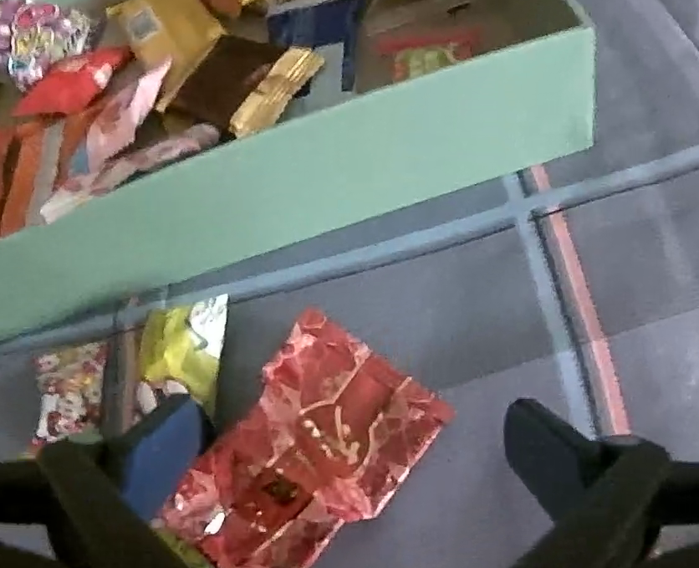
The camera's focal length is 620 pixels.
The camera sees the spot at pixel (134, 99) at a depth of 24.8 cm.
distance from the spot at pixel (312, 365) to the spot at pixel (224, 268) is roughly 6.4 cm
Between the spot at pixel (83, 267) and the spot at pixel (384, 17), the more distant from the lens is the spot at pixel (384, 17).
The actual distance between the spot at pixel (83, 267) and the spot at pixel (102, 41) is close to 19.1 cm.
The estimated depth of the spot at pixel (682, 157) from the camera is 19.9 cm.
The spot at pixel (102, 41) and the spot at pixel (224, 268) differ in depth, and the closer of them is the spot at pixel (224, 268).
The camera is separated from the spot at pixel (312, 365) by 19.1 cm.
